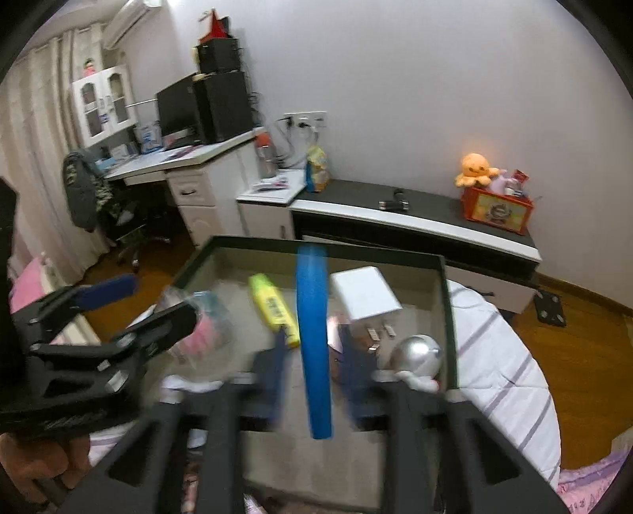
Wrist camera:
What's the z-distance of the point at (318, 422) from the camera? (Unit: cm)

That's 9.8 centimeters.

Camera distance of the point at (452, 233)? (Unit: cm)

83.3 centimeters from the camera.

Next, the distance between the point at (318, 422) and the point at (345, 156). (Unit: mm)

Estimated: 1272 millimeters.

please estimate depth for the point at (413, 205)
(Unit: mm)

About 1004 millimeters.

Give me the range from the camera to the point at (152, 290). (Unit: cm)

It's 135.1 centimeters away.

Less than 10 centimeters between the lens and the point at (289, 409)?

no

